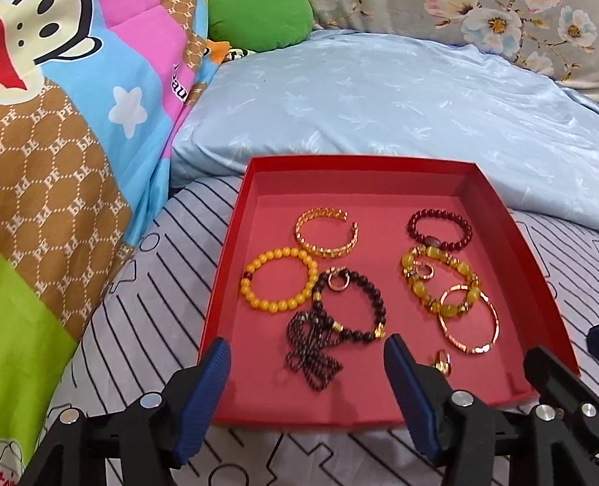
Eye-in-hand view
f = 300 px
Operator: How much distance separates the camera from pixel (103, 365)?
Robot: About 7.5 in.
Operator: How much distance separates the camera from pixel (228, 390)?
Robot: About 7.2 in.
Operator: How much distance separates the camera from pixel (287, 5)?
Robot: About 27.4 in.
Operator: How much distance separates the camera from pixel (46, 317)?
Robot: About 7.0 in.
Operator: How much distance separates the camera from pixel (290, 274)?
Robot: About 9.8 in.
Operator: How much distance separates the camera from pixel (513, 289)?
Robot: About 8.2 in.
